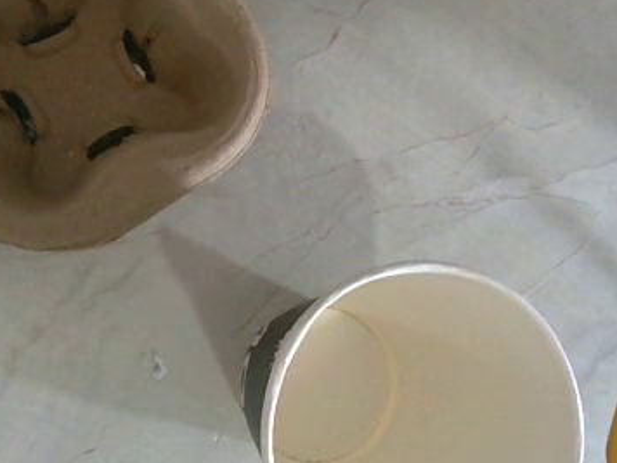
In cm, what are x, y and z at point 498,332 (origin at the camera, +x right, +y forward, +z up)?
(5.6, 20.6, -2.9)

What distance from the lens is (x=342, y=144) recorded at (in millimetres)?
297

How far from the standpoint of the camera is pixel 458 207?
12.15 inches

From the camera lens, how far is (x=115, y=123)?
239 millimetres

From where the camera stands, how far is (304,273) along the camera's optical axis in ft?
0.94

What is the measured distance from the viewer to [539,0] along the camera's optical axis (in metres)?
0.33

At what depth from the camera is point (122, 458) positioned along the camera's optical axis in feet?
0.86

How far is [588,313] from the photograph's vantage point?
12.63 inches

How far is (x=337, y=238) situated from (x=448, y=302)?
0.09 m

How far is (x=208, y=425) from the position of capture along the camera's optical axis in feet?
0.89

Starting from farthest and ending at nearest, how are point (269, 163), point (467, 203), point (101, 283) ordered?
point (467, 203)
point (269, 163)
point (101, 283)

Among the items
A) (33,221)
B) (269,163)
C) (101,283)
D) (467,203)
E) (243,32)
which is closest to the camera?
(33,221)

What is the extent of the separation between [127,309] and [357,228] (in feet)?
0.33

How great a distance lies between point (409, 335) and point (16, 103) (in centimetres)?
16.9

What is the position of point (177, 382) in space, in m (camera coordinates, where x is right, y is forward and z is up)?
(-0.051, 0.270, -0.059)

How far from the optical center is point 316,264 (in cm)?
28.9

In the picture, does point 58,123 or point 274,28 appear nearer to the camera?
point 58,123

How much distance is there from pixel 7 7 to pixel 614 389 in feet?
0.98

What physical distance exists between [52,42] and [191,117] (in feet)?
0.19

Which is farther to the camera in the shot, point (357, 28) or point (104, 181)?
point (357, 28)

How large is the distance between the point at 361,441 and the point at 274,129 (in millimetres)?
133

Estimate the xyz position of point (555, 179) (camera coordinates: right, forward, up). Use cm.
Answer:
(11.5, 32.3, 2.5)

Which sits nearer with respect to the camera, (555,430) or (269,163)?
(555,430)
